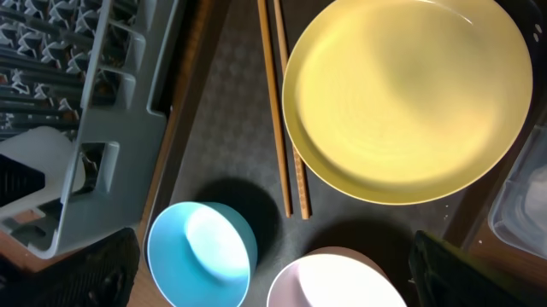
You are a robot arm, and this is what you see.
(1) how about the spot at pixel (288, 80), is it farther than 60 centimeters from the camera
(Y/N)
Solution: N
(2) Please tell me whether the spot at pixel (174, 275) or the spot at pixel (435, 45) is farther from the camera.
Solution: spot at pixel (174, 275)
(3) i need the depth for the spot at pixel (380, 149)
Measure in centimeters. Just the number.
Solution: 25
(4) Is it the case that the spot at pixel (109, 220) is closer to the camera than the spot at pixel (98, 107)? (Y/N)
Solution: N
